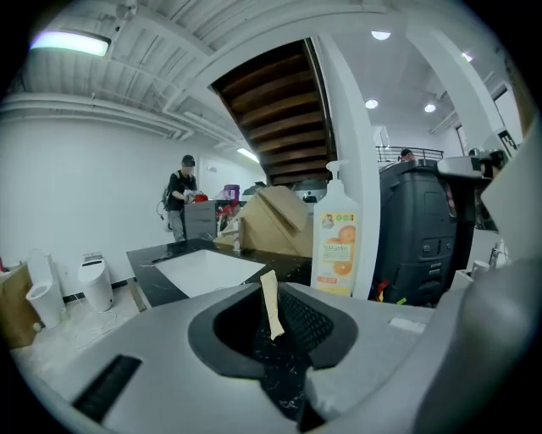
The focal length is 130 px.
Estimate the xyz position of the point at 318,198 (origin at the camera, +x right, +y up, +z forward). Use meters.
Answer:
(0.555, 0.229, 1.453)

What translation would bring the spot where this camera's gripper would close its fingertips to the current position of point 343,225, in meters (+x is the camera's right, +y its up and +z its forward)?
(0.136, 0.039, 0.125)

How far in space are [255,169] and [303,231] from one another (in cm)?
452.9

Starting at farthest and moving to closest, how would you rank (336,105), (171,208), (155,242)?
(155,242) > (171,208) > (336,105)

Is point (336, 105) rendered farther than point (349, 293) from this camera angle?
Yes

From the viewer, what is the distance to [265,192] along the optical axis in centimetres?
54.9

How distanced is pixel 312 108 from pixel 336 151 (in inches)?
42.72

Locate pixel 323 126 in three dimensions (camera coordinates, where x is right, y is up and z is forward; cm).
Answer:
(75.3, 132.4, 154.7)

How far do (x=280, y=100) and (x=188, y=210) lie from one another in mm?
1837

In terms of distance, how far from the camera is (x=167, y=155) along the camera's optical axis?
1.91 meters

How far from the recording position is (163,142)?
1.78m

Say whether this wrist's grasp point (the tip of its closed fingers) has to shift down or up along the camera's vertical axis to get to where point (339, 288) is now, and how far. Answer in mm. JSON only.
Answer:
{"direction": "down", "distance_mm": 103}

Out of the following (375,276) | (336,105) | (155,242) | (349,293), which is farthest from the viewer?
(155,242)

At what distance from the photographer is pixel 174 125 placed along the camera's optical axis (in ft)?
5.22

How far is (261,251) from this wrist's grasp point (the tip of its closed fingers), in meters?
0.55

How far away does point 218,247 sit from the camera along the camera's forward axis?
0.70 m

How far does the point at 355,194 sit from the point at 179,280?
3.468ft

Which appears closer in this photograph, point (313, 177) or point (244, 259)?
point (244, 259)

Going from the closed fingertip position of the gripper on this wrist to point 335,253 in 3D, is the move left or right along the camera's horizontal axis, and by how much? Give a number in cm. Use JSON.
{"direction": "right", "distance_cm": 12.7}

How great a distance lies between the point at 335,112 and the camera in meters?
1.23

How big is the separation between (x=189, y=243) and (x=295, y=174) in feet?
7.84

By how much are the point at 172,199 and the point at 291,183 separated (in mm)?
2307

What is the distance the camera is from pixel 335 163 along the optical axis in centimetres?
24.6

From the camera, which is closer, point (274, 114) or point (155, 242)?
point (274, 114)

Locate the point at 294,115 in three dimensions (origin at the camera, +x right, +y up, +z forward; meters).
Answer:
(0.338, 1.491, 1.554)

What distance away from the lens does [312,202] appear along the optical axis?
1479 mm

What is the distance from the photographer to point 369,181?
57.1cm
